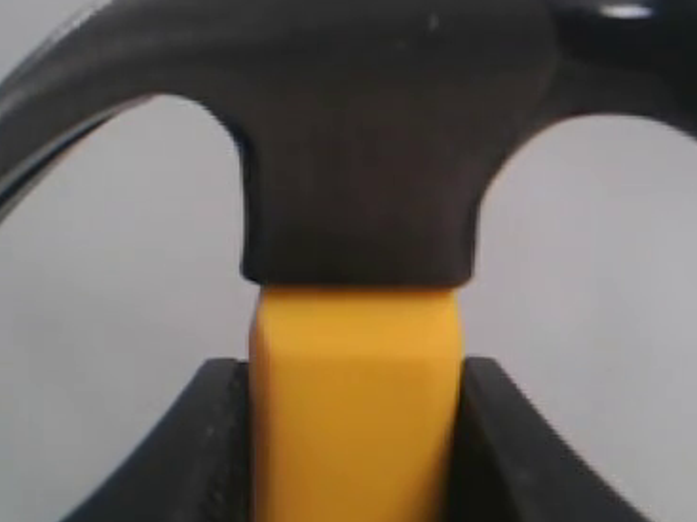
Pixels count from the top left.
How much is the distance from the hammer @ x=367, y=109 to the surface at x=508, y=298, in millimetres? Number only. Answer: 449
What's the range from the camera to the surface at x=342, y=363, in millimetres? Number only. Answer: 102
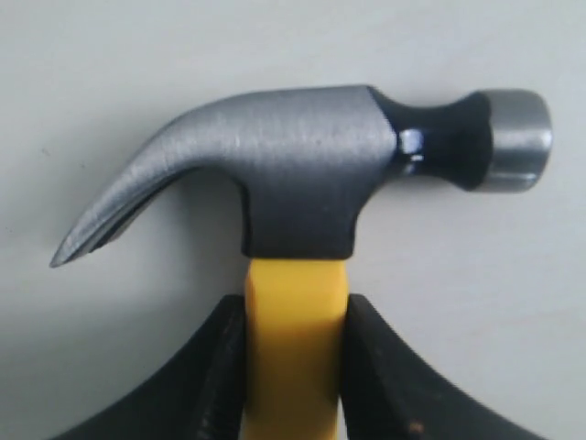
How much is the distance from the hammer @ x=302, y=175 to the surface at x=256, y=194, in millimetres? Number only. Answer: 10
What's the range from the camera to the surface at x=256, y=194, in millimetres? Number only. Answer: 91
